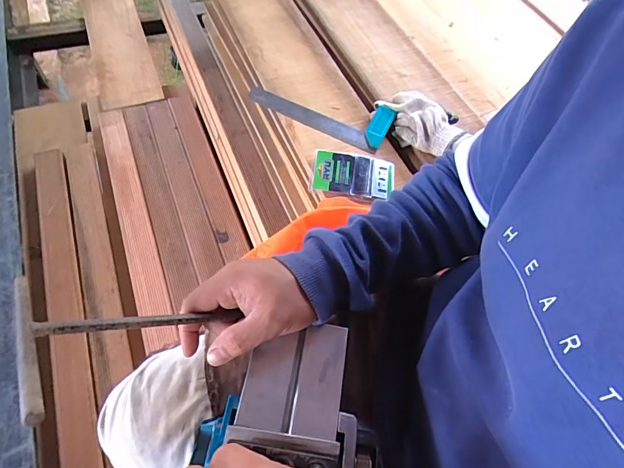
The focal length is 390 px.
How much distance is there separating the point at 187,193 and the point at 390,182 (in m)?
0.586

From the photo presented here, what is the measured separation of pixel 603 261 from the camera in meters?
0.208

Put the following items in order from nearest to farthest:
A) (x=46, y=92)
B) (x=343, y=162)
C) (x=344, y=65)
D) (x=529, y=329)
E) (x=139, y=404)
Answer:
1. (x=529, y=329)
2. (x=139, y=404)
3. (x=343, y=162)
4. (x=344, y=65)
5. (x=46, y=92)

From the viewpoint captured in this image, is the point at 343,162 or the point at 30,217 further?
the point at 30,217

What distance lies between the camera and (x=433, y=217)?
0.379m

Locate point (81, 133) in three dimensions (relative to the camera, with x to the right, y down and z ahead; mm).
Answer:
(-743, -324, 1262)

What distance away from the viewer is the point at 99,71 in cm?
144.7

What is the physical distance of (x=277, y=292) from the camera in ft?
1.002

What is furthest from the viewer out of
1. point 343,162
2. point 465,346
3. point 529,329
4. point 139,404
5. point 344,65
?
point 344,65

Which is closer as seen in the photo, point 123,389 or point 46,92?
point 123,389

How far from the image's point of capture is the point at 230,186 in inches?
43.41

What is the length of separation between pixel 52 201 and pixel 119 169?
190 mm

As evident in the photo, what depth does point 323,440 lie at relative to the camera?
0.927 ft

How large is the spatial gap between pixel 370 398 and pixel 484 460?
0.410 ft

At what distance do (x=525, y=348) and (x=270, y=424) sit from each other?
17.9 centimetres

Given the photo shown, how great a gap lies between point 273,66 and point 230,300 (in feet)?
2.444

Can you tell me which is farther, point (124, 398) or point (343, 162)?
point (343, 162)

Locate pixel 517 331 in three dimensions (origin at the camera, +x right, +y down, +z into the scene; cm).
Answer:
(12.6, 6.0, 24.1)

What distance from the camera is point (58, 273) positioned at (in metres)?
0.930

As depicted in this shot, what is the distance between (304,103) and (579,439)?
2.528ft

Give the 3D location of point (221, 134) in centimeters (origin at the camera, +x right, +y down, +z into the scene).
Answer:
(-24.8, -27.4, 107.8)

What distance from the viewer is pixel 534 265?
0.249 meters

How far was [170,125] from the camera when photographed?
1207 mm
